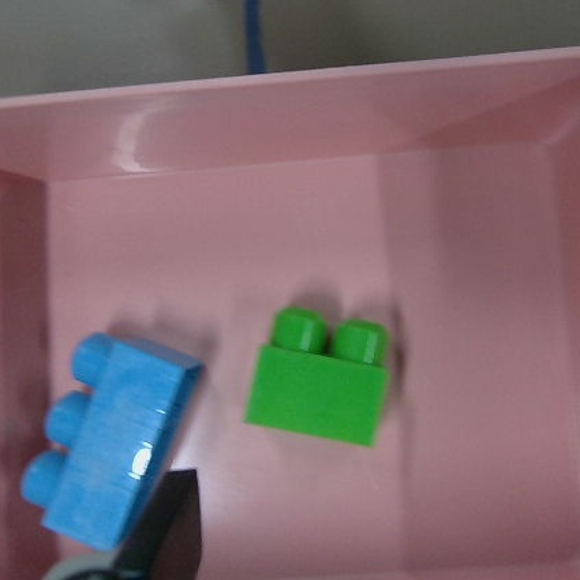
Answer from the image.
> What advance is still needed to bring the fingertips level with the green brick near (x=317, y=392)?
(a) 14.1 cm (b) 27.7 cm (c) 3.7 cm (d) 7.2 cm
a
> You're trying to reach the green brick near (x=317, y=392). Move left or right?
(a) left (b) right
a
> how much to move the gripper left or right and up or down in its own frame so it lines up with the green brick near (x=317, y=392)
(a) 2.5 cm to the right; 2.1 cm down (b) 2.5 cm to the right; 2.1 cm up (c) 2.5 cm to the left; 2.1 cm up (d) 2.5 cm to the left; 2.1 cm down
d
